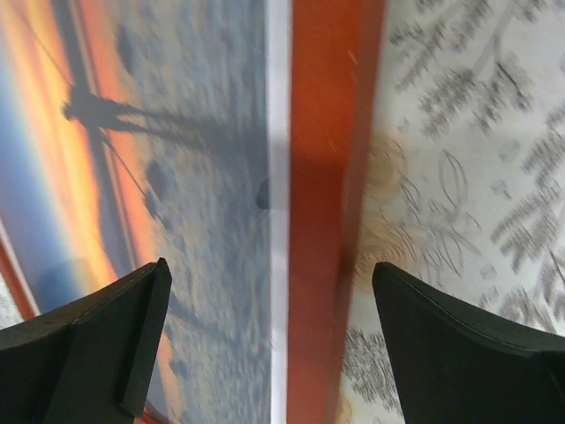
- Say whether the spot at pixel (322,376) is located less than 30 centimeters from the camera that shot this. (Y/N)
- Y
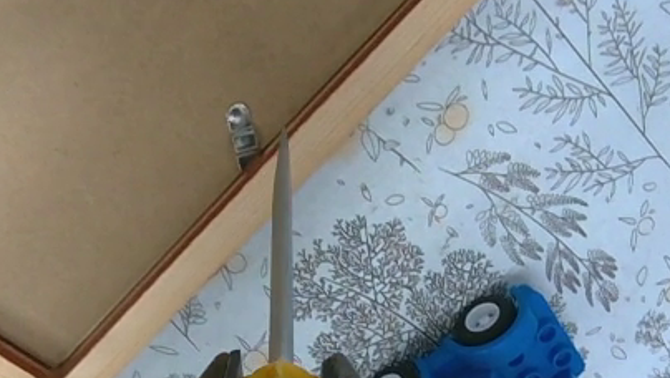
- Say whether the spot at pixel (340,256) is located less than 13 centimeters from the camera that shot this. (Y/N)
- N
